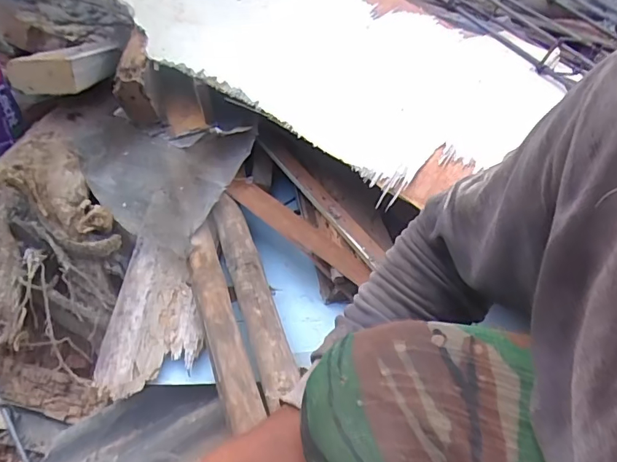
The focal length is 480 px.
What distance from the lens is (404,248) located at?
46.2 cm

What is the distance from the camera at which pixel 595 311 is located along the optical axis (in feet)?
0.78

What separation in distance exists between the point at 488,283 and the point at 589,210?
0.14 meters

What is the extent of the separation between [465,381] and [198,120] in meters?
0.75

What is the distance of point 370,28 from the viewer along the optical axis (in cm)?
93.6

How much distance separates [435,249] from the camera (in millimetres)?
433

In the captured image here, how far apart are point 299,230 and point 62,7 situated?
192.3 cm

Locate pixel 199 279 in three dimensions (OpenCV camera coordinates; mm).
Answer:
(-161, 72, 704)

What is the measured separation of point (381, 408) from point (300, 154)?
0.60 m

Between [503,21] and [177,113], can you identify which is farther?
[503,21]

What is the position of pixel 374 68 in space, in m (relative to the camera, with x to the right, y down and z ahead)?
(0.146, -0.359, 1.053)

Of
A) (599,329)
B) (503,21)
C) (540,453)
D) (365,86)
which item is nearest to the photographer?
(599,329)

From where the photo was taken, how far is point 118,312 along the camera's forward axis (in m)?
0.70

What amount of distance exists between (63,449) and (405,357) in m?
0.56

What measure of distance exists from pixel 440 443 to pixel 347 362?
7.3 cm

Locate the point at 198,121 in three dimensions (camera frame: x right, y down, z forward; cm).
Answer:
(-20.8, -20.8, 90.6)

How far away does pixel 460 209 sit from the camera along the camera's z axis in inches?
16.41

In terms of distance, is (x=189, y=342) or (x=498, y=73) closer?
(x=189, y=342)

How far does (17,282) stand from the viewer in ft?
2.21

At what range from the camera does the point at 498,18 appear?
3.991 ft

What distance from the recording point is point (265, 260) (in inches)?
32.64

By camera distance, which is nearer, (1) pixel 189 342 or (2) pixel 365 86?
(1) pixel 189 342

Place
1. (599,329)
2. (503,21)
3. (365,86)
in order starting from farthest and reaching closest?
(503,21), (365,86), (599,329)
